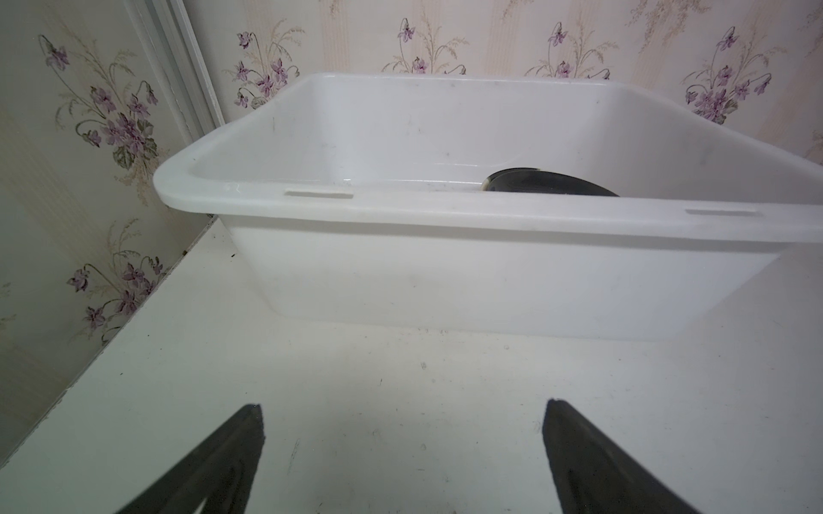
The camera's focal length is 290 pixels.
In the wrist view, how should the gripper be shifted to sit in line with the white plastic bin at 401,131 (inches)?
Slide 0.1 in to the left and 1.9 in up.
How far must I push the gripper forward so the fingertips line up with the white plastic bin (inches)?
15.2 in or so.
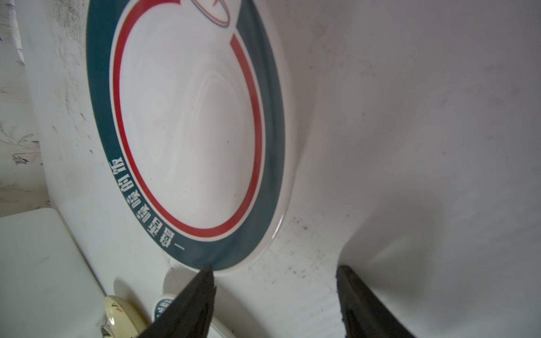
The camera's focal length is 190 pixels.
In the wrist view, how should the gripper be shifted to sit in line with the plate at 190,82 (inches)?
Slide 1.8 in to the left and 3.1 in up.
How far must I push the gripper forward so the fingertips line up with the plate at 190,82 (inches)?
2.2 in or so.
